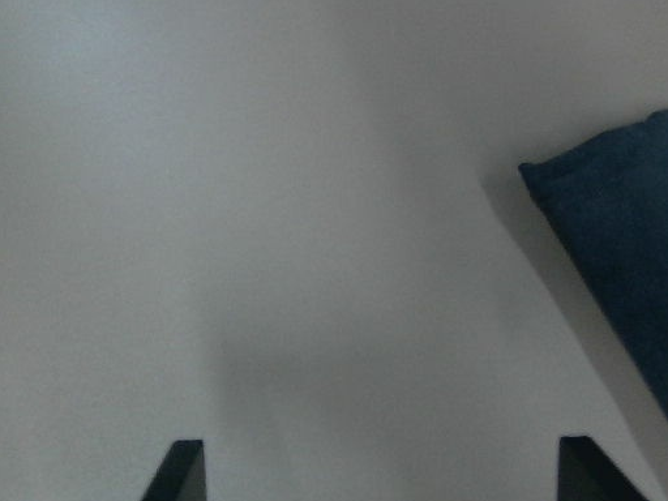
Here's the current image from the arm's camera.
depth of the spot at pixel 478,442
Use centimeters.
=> It's about 20.8cm away.
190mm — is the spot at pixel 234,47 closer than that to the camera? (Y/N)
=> N.
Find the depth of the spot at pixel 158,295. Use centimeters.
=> Roughly 22.3cm.
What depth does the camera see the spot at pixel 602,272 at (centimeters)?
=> Maybe 21.8cm.
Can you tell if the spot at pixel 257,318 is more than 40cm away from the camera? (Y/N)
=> N.
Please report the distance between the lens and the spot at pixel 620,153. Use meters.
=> The camera is 0.226m from the spot at pixel 620,153.
